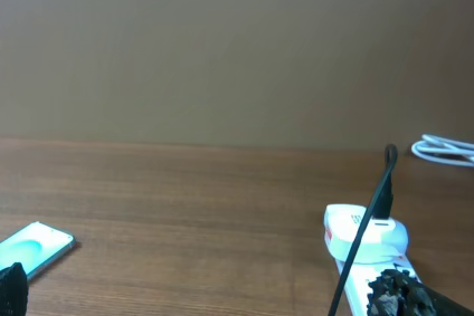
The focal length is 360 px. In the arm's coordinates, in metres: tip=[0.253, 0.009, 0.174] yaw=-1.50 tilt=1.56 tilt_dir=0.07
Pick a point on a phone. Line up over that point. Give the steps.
Phone: at (35, 247)
Spot straight below the gripper: below the picture
Error right in the picture ≈ -0.170 m
Error up in the picture ≈ 0.224 m
Picture right, in the arm's axes = (cos(yaw), sin(yaw)) = (cos(-1.50), sin(-1.50)) = (0.071, -0.997)
Picture up, in the arm's axes = (-sin(yaw), cos(yaw)) = (0.997, 0.071)
Move = error right * picture right + error up * picture up = -0.170 * (0.071, -0.997) + 0.224 * (0.997, 0.071) = (0.211, 0.185) m
Goal = tip + move = (0.253, 0.009) + (0.211, 0.185) = (0.464, 0.194) m
Length of the move = sqrt(0.211^2 + 0.185^2) = 0.281 m
Lined up before moving (within 0.02 m)? 0.281 >= 0.02, so no
